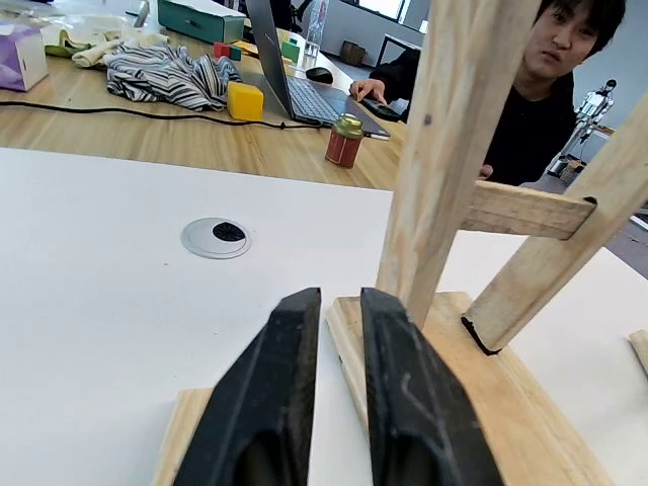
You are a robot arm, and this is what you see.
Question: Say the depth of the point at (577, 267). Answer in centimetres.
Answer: Roughly 19.9 cm from the viewpoint.

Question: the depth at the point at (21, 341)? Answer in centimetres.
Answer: Close to 17.7 cm.

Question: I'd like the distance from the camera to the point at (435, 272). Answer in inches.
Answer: Maybe 6.1 in.

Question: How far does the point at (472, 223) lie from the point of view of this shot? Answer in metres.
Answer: Its depth is about 0.160 m.

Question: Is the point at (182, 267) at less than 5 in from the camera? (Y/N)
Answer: N.

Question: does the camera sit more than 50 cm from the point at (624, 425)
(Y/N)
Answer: N.

